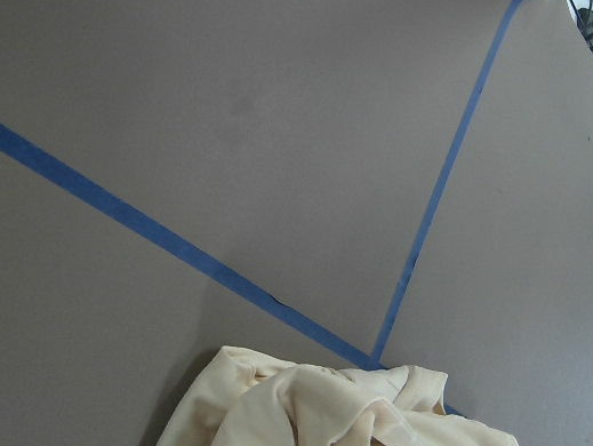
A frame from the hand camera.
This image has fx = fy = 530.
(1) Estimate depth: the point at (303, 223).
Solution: 12.7 inches
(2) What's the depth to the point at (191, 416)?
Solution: 10.6 inches
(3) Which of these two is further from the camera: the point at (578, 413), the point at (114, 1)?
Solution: the point at (578, 413)
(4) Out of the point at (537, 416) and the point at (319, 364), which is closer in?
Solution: the point at (319, 364)
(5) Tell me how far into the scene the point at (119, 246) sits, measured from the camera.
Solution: 9.9 inches
